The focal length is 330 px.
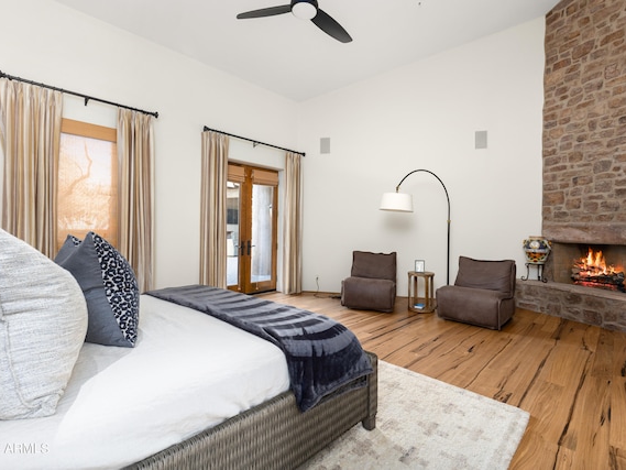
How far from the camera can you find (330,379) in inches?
62.4

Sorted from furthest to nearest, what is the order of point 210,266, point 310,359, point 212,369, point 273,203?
point 273,203
point 210,266
point 310,359
point 212,369

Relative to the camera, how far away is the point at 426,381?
2.51m

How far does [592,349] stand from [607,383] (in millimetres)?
836

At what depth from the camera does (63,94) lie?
369 centimetres

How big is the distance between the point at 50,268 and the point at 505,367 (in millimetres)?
3171

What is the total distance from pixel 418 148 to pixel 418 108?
635mm

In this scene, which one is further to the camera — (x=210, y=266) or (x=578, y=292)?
(x=210, y=266)

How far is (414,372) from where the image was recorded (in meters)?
2.67

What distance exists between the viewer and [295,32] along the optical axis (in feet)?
14.1

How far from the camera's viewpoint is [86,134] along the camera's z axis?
3.90m

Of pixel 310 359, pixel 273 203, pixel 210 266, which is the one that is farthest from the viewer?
pixel 273 203

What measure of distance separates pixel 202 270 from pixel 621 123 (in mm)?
5589

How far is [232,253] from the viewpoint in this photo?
5.54 m

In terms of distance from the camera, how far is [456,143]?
5.01 metres

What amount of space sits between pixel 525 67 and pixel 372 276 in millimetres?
3616

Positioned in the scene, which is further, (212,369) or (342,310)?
(342,310)

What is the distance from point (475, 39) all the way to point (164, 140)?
4.61 m

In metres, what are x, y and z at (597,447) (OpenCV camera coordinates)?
(1.52, 1.13, 1.74)

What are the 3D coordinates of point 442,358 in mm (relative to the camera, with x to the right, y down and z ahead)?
(1179, 1116, 2998)

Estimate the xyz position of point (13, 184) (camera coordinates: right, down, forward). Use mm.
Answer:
(-2948, -499, 3390)

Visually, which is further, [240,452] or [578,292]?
[578,292]

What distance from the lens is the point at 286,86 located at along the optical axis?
5848 millimetres
